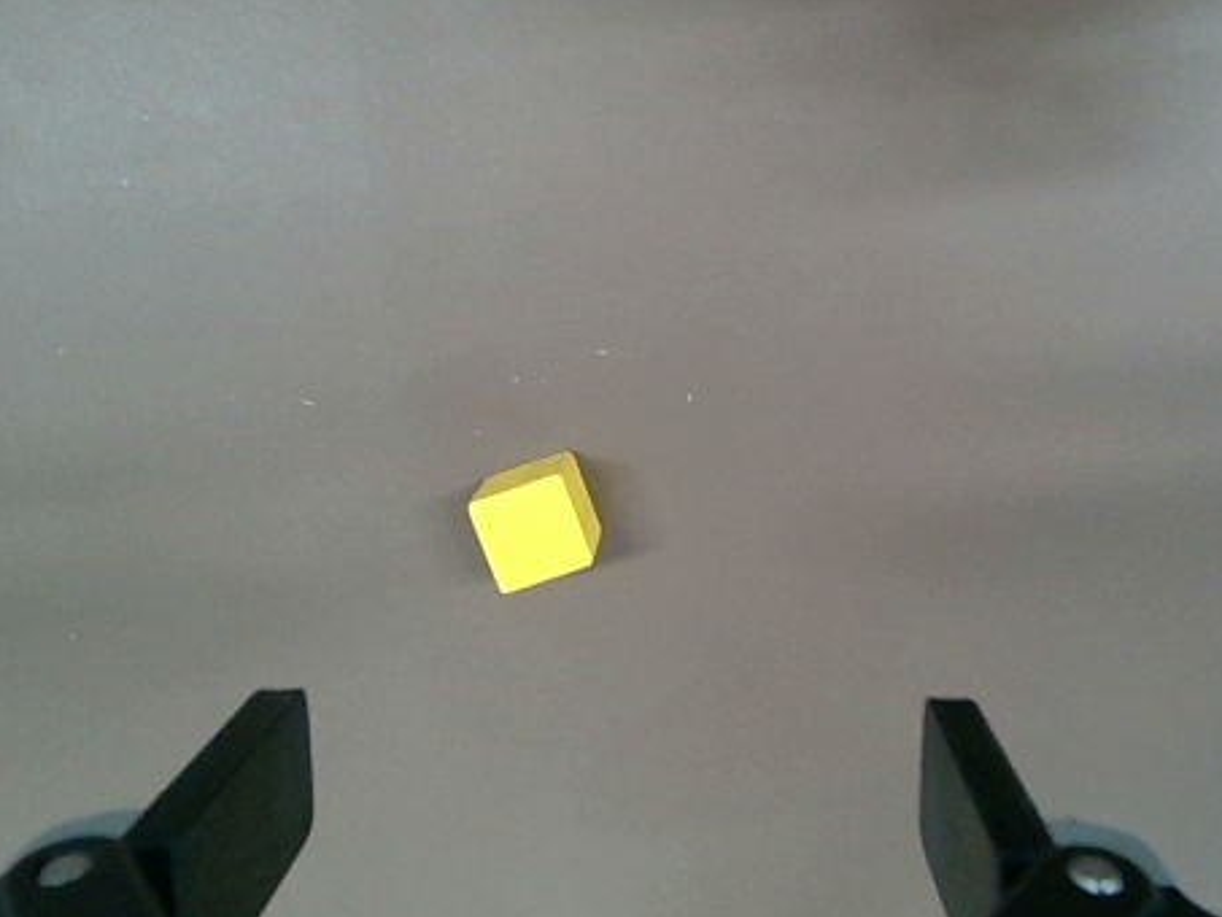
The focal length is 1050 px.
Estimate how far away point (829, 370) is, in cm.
54.8
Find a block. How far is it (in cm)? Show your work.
Location: (535, 521)
Opposite edges: (481, 541), (591, 504)
Span in pixels = sqrt((591 - 481)**2 + (541 - 504)**2) = 116 px
Real span ~ 5.5 cm
Distance from the camera = focal length * real span / span in pixels = 1050 * 5.5 / 116 = 49.8 cm
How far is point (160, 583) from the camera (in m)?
0.565
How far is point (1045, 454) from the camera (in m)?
0.554
